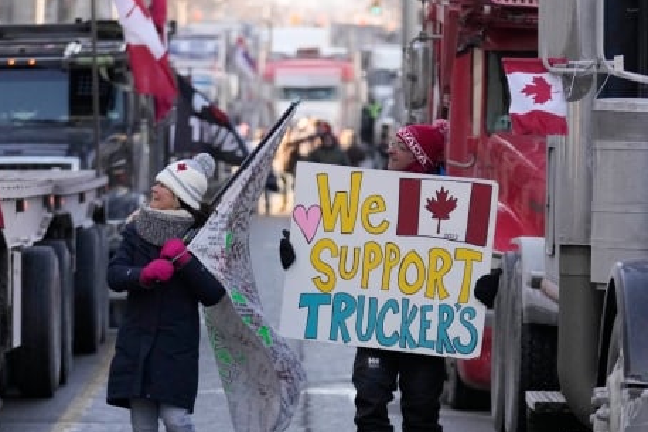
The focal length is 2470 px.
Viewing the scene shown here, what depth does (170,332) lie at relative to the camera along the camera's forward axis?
11105 mm

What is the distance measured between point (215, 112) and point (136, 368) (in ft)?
65.2

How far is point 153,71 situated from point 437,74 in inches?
300

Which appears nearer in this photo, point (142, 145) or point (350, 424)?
point (350, 424)

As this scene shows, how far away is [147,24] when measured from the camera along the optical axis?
2528cm

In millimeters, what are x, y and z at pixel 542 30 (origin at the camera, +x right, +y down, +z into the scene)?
(914, -775, 10348)

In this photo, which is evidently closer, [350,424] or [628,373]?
[628,373]

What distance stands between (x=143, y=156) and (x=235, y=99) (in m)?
41.6

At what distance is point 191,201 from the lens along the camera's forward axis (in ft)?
37.0

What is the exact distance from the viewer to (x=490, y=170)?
16847 millimetres

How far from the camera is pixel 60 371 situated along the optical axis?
17.8 meters

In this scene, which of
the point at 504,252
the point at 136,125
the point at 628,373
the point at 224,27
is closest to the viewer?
the point at 628,373

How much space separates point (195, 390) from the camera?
1117 cm

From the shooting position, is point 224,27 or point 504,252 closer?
point 504,252

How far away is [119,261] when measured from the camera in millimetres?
11168

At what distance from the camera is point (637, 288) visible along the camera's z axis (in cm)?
971

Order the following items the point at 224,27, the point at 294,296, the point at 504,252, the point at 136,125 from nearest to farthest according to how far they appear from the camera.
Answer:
the point at 294,296, the point at 504,252, the point at 136,125, the point at 224,27

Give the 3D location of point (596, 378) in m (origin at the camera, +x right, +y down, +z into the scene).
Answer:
(1.24, 0.74, 11.27)

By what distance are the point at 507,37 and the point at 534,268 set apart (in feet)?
10.9

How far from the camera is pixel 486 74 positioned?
17.3 m

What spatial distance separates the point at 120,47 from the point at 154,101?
183 centimetres

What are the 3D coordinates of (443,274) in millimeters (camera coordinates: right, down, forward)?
(571, 277, 11810)

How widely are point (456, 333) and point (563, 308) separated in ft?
1.71
